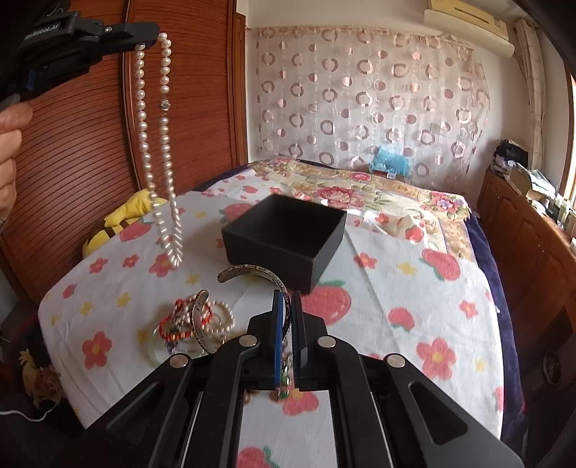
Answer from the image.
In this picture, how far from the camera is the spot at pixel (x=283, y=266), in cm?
24.7 centimetres.
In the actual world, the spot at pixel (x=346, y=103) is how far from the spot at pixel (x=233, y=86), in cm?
106.3 centimetres.
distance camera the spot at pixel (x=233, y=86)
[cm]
107.6 centimetres.
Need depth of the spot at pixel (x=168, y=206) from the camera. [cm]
45.3 centimetres.
